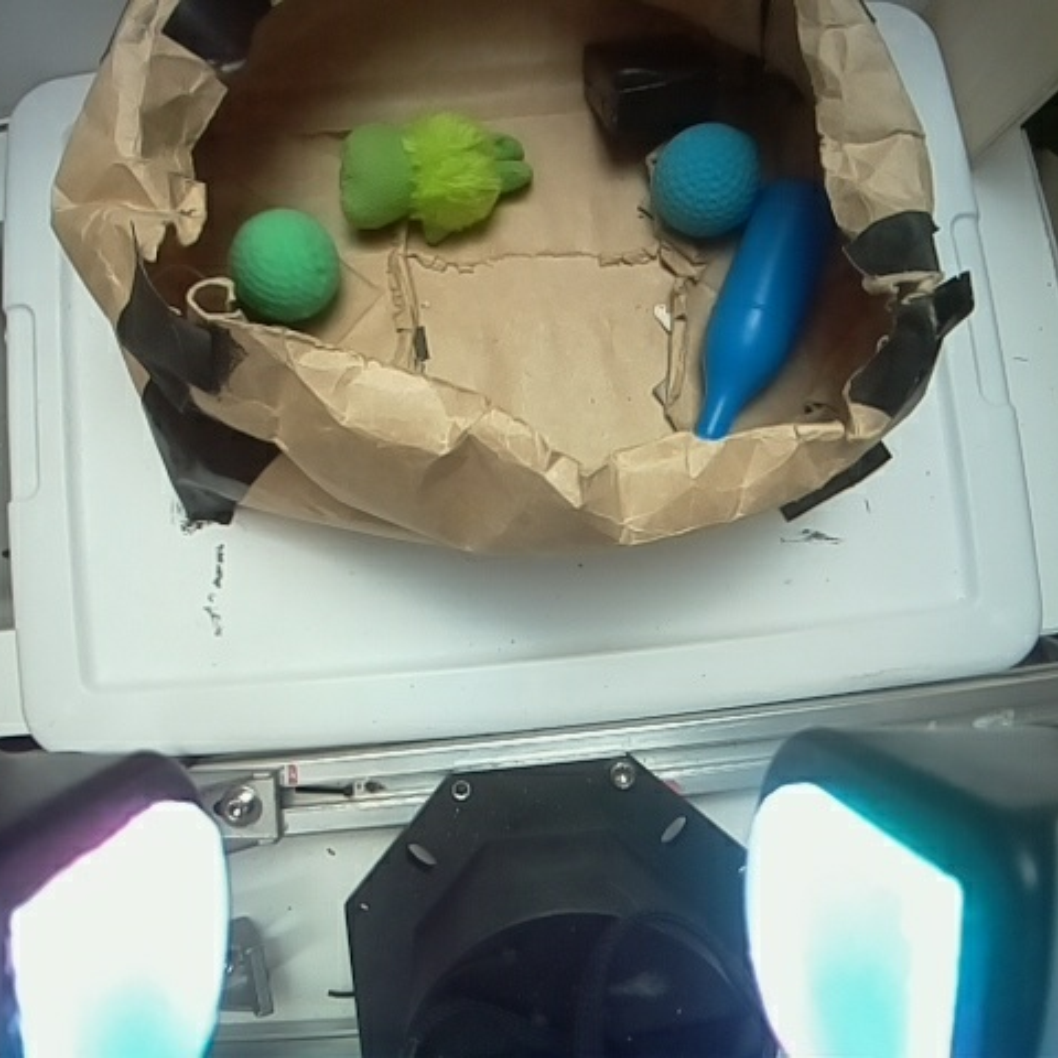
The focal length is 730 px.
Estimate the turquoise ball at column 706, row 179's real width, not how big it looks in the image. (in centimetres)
4.2 centimetres.
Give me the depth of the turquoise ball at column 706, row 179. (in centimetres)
26.5 centimetres.
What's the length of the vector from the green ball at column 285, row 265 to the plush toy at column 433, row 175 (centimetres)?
6.5 centimetres.
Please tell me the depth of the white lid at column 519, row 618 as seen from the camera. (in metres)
0.280 metres.
